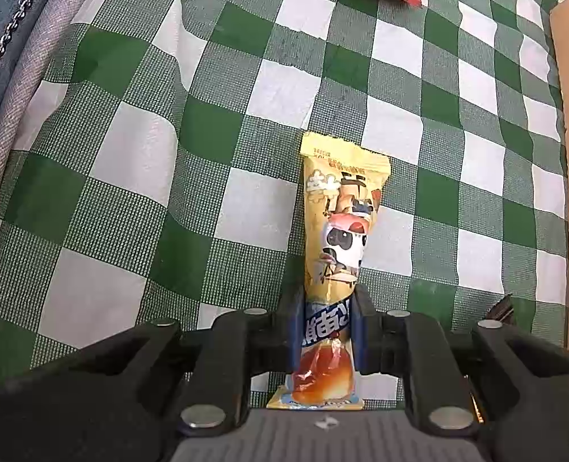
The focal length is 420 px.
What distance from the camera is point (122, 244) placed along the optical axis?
0.455 feet

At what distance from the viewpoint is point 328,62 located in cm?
20.2

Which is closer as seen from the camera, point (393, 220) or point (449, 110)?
point (393, 220)

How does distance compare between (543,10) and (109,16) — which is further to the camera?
(543,10)

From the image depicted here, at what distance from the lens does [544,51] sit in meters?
0.27

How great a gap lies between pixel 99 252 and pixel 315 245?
7.5cm

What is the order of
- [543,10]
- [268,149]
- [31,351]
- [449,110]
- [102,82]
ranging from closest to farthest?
[31,351] → [102,82] → [268,149] → [449,110] → [543,10]

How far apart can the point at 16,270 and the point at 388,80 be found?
0.644 ft

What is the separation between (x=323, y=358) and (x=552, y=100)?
0.856ft

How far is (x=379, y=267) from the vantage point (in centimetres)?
18.6

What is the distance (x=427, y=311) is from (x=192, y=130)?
13.4 cm

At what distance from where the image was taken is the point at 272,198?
0.586 feet

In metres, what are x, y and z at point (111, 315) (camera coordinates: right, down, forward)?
(-0.059, 0.029, 0.133)

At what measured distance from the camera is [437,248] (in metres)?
0.20

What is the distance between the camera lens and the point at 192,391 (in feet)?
0.23

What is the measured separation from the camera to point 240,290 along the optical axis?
0.545ft

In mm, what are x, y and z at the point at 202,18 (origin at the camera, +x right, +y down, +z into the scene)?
(-42, -101, 183)

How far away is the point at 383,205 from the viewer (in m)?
0.19

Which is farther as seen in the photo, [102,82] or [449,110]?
[449,110]

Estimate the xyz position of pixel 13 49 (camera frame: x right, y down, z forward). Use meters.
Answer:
(-0.113, -0.069, 0.134)

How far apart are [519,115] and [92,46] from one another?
0.25 meters

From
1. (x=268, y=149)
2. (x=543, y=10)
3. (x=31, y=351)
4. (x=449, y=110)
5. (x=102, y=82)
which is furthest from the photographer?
(x=543, y=10)
